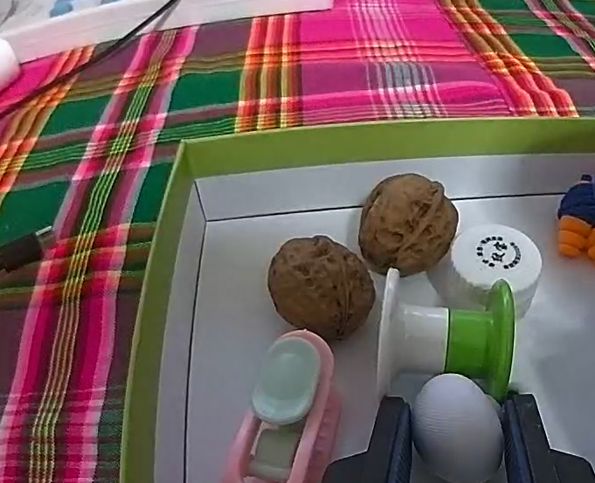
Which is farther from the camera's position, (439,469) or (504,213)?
(504,213)

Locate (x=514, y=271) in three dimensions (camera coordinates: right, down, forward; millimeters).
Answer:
(59, 8, 139)

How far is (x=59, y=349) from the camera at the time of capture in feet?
0.537

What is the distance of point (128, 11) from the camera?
326 millimetres

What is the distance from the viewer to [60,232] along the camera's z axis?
0.202 m

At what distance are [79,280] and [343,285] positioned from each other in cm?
9.9

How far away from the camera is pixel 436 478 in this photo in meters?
0.120

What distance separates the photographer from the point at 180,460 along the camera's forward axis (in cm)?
12.7

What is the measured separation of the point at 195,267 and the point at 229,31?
20.3cm

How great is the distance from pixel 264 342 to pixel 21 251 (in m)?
0.107

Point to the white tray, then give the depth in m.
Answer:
(176, 382), 0.137 m

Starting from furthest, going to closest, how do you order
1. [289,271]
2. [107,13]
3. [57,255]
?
1. [107,13]
2. [57,255]
3. [289,271]

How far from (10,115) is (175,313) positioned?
0.218 meters

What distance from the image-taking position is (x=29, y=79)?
0.317m

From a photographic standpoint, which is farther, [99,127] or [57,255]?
[99,127]

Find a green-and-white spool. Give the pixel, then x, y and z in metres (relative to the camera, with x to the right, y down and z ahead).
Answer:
(446, 342), at (0.034, 0.023, 0.119)

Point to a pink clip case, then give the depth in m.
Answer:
(280,443), 0.110 m

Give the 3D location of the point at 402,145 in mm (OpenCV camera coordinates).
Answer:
(33, -31, 171)

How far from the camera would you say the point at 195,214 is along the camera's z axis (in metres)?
0.178

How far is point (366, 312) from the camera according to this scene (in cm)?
14.6

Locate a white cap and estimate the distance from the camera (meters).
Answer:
(496,264), 0.141 meters
